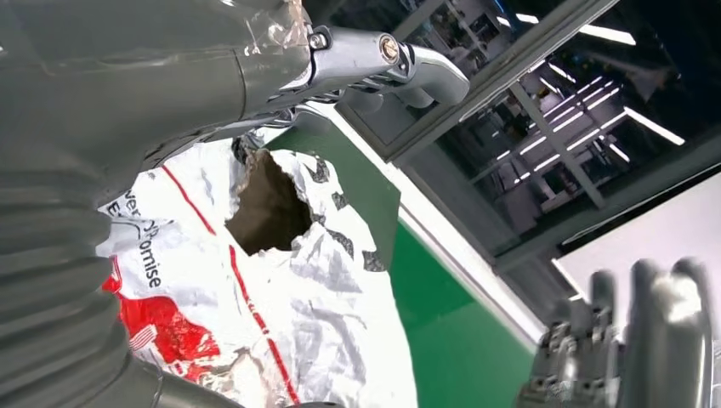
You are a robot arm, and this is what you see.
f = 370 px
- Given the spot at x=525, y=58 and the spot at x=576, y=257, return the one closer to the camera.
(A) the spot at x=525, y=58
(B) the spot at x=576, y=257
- A
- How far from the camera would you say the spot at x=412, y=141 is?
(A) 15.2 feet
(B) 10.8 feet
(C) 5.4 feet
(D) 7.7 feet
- D
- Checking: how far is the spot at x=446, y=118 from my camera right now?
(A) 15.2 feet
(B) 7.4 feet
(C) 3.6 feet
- B
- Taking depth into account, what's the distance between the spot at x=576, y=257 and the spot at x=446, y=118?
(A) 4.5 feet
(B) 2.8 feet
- A
